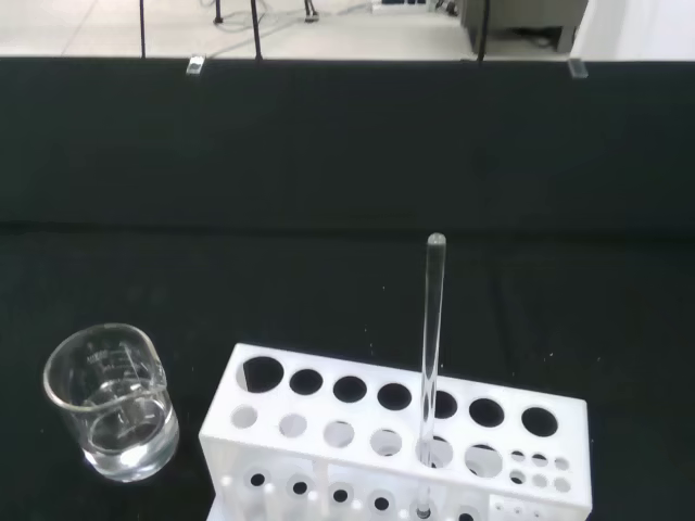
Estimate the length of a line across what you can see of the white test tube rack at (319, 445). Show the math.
True size ≈ 22.9 cm
Edges: (200, 432), (586, 432)
Size in the image = 586 − 200 = 386 px
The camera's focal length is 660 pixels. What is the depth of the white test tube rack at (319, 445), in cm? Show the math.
Distance = focal length × true size / size in the image = 660 × 22.9 / 386 = 39.2 cm
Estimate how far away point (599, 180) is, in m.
0.70
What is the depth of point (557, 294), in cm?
59.0
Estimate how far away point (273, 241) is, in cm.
64.0
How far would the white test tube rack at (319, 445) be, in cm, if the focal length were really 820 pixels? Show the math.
Distance = focal length × true size / size in the image = 820 × 22.9 / 386 = 48.6 cm
